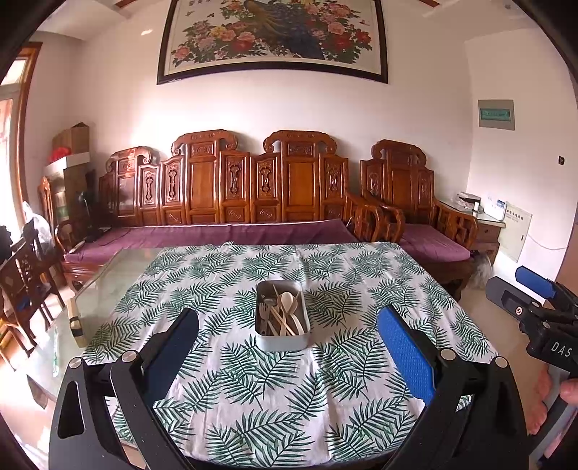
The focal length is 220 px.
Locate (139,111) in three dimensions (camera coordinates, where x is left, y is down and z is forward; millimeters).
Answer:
(1217, -1095, 1253)

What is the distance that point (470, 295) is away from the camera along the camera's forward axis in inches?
52.99

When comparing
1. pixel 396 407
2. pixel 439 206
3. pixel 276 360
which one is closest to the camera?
pixel 396 407

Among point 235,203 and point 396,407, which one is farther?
point 235,203

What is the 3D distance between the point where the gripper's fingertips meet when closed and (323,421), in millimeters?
330

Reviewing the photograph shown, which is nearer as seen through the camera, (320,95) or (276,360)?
(276,360)

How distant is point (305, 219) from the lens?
157.6cm

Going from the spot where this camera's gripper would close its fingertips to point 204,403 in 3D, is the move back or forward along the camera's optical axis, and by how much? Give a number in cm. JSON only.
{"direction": "forward", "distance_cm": 19.2}

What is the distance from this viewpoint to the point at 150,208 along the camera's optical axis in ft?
4.84

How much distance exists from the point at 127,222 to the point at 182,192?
1.916 feet

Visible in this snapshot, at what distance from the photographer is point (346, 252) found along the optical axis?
0.90 m

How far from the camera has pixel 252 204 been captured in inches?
60.23

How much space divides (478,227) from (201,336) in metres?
1.62

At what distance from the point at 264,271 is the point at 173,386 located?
0.49 meters

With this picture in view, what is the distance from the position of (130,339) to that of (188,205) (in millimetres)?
1240

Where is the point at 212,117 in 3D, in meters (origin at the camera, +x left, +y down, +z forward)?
(0.559, -0.942, 1.367)

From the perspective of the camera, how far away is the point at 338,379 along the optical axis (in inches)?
15.30

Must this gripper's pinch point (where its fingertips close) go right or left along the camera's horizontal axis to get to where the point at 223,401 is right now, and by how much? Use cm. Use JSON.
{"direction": "left", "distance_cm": 12.4}

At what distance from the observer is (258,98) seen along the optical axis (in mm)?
1337

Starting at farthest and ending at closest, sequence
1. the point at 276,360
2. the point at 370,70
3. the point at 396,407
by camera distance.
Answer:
the point at 370,70 → the point at 276,360 → the point at 396,407

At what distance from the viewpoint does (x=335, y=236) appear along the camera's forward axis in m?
1.32

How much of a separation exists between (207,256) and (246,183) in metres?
0.81

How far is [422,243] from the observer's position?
1.19 m

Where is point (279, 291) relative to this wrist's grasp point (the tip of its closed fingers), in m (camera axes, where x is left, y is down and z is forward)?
(0.026, 0.094, 0.496)

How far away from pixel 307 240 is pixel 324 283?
584 millimetres

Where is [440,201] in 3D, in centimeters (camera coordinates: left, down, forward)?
(-127.4, -37.5, 153.1)

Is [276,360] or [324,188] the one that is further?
[324,188]
